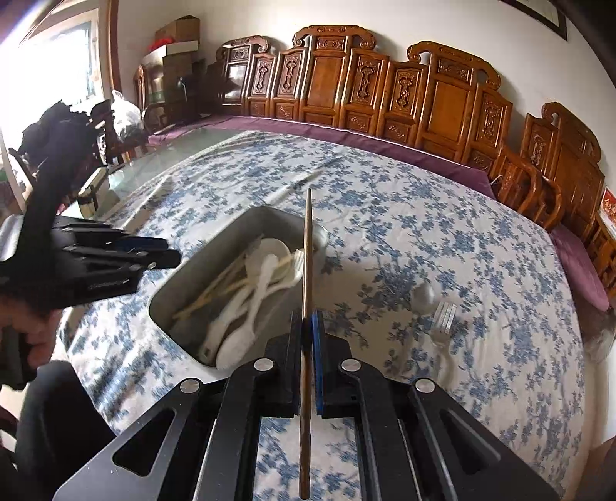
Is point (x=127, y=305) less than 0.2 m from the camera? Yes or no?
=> no
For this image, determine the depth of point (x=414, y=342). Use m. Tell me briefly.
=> Estimated at 0.242 m.
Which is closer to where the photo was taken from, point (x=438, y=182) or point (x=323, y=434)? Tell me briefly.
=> Should be point (x=323, y=434).
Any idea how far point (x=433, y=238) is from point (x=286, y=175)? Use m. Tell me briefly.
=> Just about 0.327 m.
